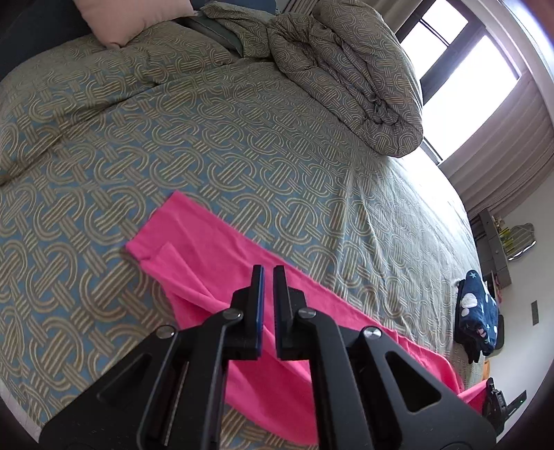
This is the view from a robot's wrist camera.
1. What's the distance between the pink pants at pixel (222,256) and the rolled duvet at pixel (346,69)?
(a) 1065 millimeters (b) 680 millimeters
(b)
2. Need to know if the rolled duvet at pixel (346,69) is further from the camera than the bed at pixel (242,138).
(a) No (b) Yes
(b)
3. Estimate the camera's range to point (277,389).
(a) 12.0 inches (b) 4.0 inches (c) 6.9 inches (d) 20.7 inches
(c)
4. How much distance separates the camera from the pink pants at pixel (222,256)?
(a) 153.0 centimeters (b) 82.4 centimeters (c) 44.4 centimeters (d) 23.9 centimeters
(d)
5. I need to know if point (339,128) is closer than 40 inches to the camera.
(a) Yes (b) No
(a)
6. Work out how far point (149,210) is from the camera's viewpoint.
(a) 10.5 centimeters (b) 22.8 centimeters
(b)
